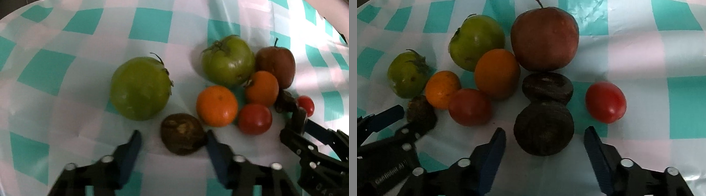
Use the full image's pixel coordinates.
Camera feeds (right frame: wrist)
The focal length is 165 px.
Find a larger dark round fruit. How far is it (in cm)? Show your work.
Position in the image: (543, 132)
Edge pixels: (513, 130), (574, 128)
Size in the image = √((574 − 513)² + (130 − 128)²) = 61 px
True size ≈ 4.0 cm
Depth = focal length × true size ÷ size in the image = 165 × 4.0 ÷ 61 = 10.8 cm
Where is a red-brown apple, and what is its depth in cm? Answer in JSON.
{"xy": [544, 37], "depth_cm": 11.9}
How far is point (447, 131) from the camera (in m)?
0.14
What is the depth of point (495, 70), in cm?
12.7
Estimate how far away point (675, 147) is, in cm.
9.4
